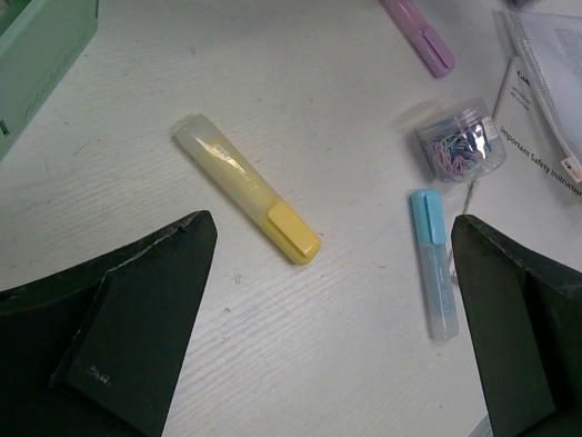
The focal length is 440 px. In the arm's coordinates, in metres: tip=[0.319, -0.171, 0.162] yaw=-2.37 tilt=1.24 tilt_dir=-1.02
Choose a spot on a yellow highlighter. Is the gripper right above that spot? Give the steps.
Yellow highlighter: at (244, 187)
Going straight down, the gripper lands at: (214, 259)
Offset right in the image ≈ 0.011 m
Offset up in the image ≈ 0.045 m
Image right, in the arm's axes = (cos(yaw), sin(yaw)) = (cos(-2.37), sin(-2.37)) = (-0.717, -0.697)
Image up, in the arm's axes = (-sin(yaw), cos(yaw)) = (0.697, -0.717)
Move = offset right × image right + offset up × image up = 0.011 × (-0.717, -0.697) + 0.045 × (0.697, -0.717) = (0.023, -0.040) m
Target = tip + move = (0.319, -0.171) + (0.023, -0.040) = (0.342, -0.211) m
Distance to move = √(0.023² + (-0.040)²) = 0.046 m
Lined up (within 0.02 m)? 0.046 ≥ 0.02, so no
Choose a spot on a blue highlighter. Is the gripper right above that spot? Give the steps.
Blue highlighter: at (434, 261)
Going straight down, the gripper lands at: (214, 259)
Offset right in the image ≈ 0.168 m
Offset up in the image ≈ 0.007 m
Image right, in the arm's axes = (cos(yaw), sin(yaw)) = (cos(-2.37), sin(-2.37)) = (-0.717, -0.697)
Image up, in the arm's axes = (-sin(yaw), cos(yaw)) = (0.697, -0.717)
Move = offset right × image right + offset up × image up = 0.168 × (-0.717, -0.697) + 0.007 × (0.697, -0.717) = (-0.116, -0.122) m
Target = tip + move = (0.319, -0.171) + (-0.116, -0.122) = (0.203, -0.293) m
Distance to move = √((-0.116)² + (-0.122)²) = 0.168 m
Lined up (within 0.02 m)? 0.168 ≥ 0.02, so no
